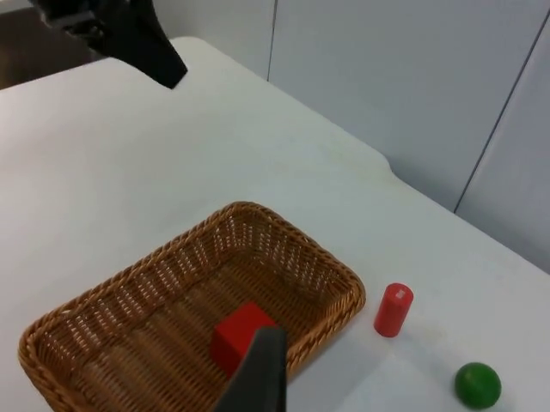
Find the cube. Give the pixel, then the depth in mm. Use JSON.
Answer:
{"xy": [241, 336], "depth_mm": 482}

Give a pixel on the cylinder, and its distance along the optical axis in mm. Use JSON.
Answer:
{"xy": [393, 310], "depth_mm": 550}

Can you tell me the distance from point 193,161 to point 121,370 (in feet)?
1.147

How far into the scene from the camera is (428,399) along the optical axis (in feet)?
1.747

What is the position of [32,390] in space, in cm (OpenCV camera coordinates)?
(-22.3, 15.7, 48.7)

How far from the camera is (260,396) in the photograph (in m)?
0.083

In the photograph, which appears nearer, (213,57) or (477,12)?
(477,12)

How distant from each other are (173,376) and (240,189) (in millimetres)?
304

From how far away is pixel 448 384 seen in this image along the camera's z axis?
21.57 inches

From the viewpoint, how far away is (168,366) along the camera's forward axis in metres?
0.511

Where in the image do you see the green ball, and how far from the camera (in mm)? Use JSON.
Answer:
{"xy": [479, 384], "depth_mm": 512}

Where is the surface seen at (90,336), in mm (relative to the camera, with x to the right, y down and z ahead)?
(-177, 112, 508)

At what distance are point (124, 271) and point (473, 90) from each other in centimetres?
49.2

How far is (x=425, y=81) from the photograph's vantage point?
0.730 m

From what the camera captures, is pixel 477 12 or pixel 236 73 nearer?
pixel 477 12

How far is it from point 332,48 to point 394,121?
154 millimetres

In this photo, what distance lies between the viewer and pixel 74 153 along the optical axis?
743 millimetres

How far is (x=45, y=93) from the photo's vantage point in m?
0.842

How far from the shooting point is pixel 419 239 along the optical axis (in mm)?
703

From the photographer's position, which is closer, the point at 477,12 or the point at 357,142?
the point at 477,12

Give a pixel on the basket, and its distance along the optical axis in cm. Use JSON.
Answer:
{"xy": [104, 300], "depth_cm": 50.6}
